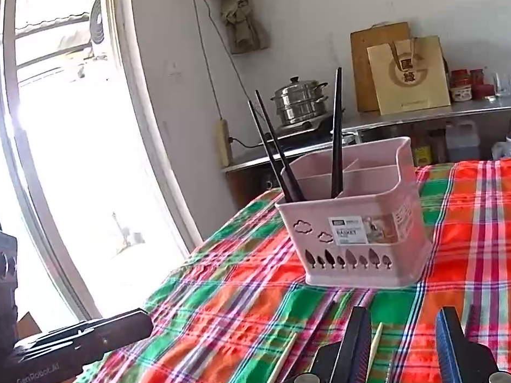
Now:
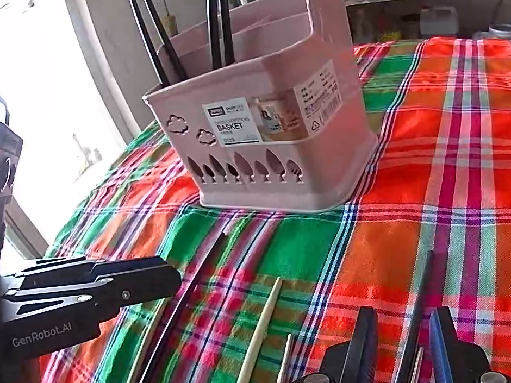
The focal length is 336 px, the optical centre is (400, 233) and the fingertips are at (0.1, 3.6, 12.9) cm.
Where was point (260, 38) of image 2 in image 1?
[362, 177]
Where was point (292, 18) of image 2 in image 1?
[386, 167]
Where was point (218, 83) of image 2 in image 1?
[341, 205]
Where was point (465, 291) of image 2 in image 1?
[491, 323]
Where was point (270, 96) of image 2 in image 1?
[377, 217]
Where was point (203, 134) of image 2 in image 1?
[323, 235]
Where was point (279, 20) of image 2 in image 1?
[377, 168]
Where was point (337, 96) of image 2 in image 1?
[411, 218]
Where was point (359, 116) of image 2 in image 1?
[421, 229]
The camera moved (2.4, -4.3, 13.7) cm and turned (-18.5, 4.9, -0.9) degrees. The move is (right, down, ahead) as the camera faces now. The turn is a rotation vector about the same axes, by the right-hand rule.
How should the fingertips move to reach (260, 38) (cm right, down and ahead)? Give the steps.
Match in image 1: (362, 177)
Lens distortion: too large to triangulate
Depth ≈ 17.8 cm
Right of the camera ≈ -9.2 cm
Down from the camera ≈ -12.7 cm
Offset = (right, down, depth) − fingertips = (-9.2, -12.7, 17.8) − (0.1, 3.6, 12.9) = (-9.3, -16.3, 4.9) cm
If I closed now, would that point be between the fingertips? no
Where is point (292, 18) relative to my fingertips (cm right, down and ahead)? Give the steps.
Match in image 1: (386, 167)
Lens distortion: too large to triangulate
Depth ≈ 16.6 cm
Right of the camera ≈ -6.6 cm
Down from the camera ≈ -13.2 cm
Offset = (right, down, depth) − fingertips = (-6.6, -13.2, 16.6) − (0.1, 3.6, 12.9) = (-6.7, -16.8, 3.7) cm
If I closed now, would that point be between the fingertips? no
